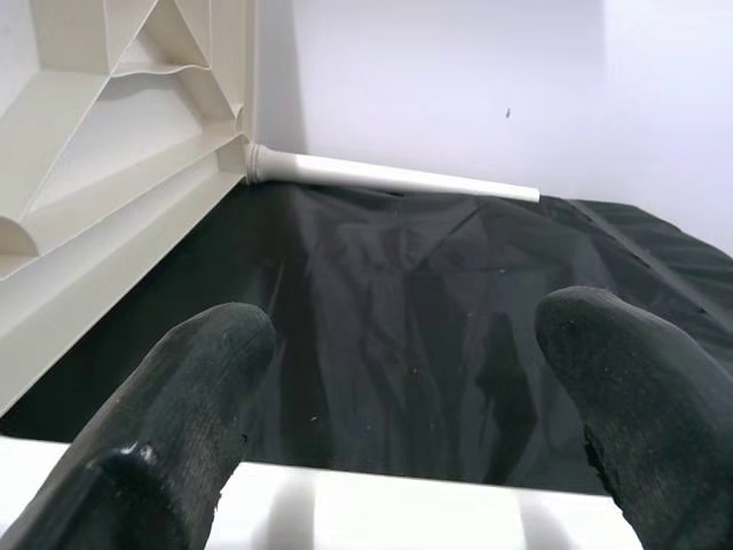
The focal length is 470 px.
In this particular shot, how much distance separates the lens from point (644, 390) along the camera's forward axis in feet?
0.226

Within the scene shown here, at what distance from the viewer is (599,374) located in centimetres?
8.0

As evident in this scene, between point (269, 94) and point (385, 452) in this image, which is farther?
point (269, 94)

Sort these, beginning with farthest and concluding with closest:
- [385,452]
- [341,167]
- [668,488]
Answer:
[341,167] → [385,452] → [668,488]

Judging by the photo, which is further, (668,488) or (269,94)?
(269,94)

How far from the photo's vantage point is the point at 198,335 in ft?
0.255

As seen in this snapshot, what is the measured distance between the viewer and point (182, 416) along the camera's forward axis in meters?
0.063

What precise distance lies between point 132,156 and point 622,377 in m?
0.381

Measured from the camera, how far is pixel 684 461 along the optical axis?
61mm

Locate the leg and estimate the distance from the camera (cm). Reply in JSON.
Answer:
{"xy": [384, 177], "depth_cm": 65.8}

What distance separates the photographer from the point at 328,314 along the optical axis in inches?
14.20

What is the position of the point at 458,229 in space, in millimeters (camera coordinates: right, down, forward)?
(115, -49, 569)

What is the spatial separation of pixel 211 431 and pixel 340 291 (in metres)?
0.332

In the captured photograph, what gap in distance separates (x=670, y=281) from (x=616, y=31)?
1.083 ft

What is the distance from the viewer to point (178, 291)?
36.7cm

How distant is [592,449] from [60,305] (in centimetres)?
30.6

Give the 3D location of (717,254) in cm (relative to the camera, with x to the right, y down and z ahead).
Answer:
(49.1, -2.1, 63.6)

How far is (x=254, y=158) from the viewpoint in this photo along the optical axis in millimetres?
643
